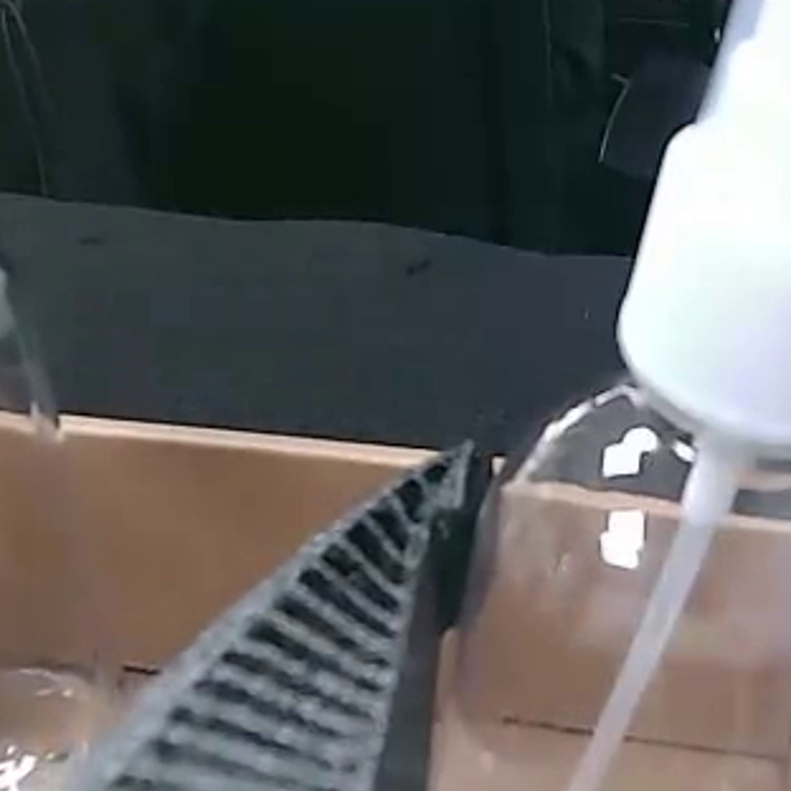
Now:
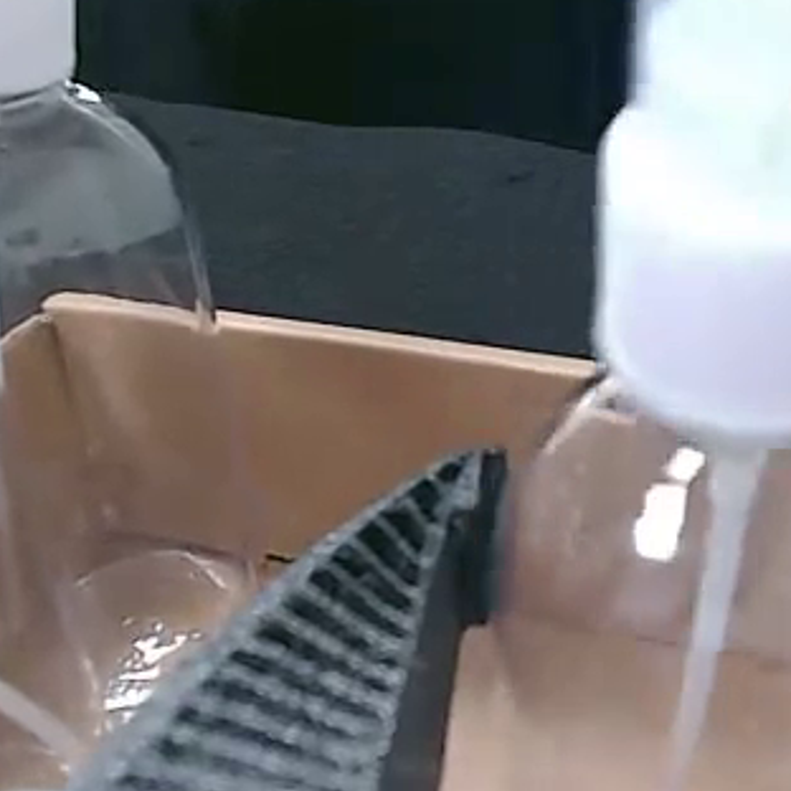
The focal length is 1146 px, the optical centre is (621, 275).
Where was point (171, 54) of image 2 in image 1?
[80, 152]
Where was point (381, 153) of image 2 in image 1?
[283, 246]
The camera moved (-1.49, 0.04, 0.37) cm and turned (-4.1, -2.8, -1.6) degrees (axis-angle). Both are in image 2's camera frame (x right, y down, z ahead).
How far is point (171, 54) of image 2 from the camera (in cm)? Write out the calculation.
In image 1: (80, 152)
Lens distortion: small
With the camera's turn undone = (80, 152) rotated by (4.1, 2.8, 1.6) degrees = (146, 58)
Parallax in x = 146 - 171 = -25 px
Pixels from centre = 146 - 621 = -475 px
Depth = (focal length * move right - pixels from centre * move ahead) / parallax = (1146 * (-1.49) - (-475) * 0.37) / (-25) = (-1707.54 - (-175.75)) / (-25) = -1531.79 / (-25) = 61.3 cm
